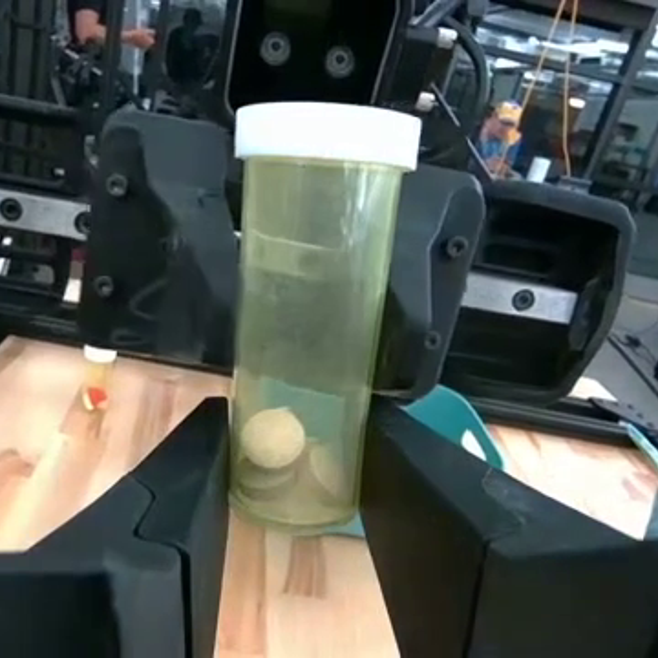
Please tell me how long the white cap at (324, 130) is.
[A] 15 mm
[B] 26 mm
[C] 8 mm
[D] 5 mm
[B]

